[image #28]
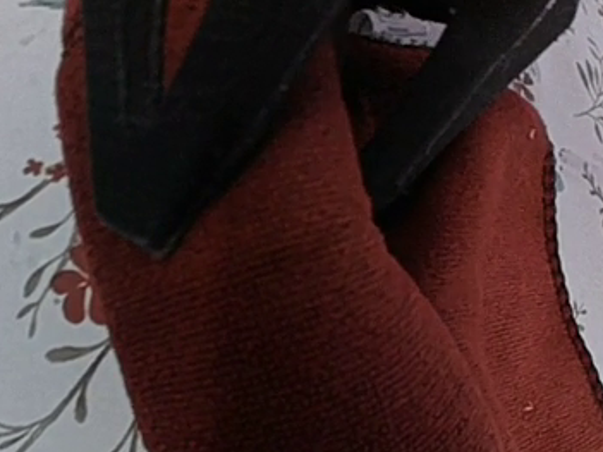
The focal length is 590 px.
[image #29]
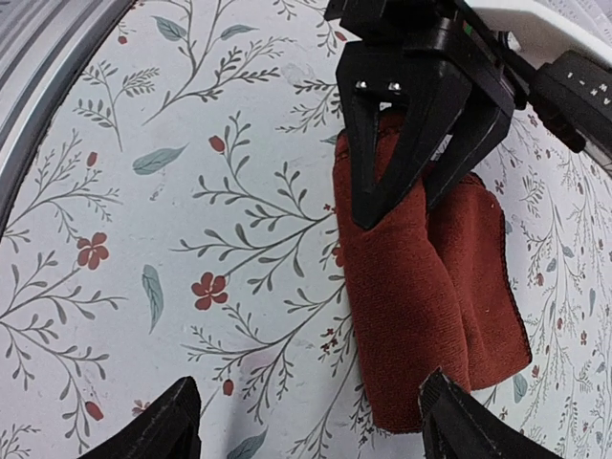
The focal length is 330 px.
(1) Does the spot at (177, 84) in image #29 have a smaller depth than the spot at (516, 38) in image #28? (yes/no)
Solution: no
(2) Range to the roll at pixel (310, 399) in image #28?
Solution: 0.081 m
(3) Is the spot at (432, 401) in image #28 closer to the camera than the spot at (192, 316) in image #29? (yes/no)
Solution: yes
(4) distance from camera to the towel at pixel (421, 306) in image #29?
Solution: 0.128 m
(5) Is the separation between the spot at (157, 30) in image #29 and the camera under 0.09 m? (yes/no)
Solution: no
